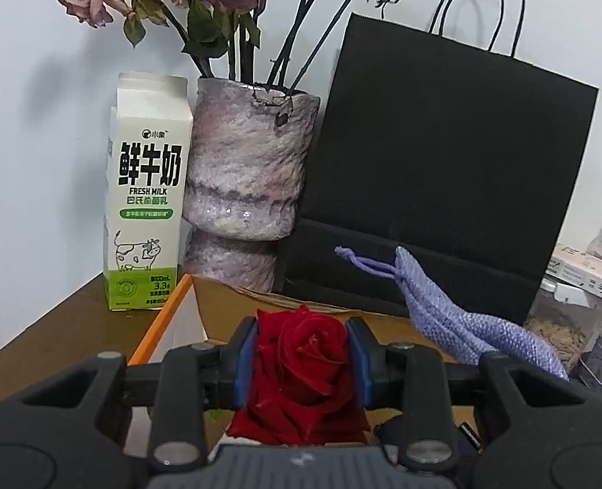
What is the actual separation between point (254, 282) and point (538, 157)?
0.310 meters

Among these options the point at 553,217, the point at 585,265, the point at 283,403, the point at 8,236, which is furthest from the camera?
the point at 8,236

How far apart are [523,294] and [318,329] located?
1.078 ft

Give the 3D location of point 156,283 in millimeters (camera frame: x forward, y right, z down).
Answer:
(419, -146, 40)

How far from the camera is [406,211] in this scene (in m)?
0.393

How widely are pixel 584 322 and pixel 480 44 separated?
0.342 metres

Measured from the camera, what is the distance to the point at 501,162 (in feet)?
1.181

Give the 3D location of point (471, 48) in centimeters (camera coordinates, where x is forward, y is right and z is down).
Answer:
(33.9, 15.4, -17.5)

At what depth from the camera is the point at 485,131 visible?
35.6 centimetres

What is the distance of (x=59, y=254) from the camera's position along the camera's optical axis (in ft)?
1.992

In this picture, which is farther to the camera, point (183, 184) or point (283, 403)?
point (183, 184)

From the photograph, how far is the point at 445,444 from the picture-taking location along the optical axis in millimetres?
63

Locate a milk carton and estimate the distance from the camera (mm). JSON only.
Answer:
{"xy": [148, 189], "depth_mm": 378}

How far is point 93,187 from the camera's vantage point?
0.559 metres

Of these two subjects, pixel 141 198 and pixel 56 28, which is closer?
pixel 141 198

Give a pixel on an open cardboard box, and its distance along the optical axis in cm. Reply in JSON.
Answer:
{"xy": [213, 299], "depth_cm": 37.8}

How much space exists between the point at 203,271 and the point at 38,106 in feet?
1.250

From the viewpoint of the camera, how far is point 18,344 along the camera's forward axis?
317 mm

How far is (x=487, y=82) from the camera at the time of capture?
1.128 feet

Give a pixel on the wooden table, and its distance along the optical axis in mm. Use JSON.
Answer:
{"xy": [34, 344], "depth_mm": 325}
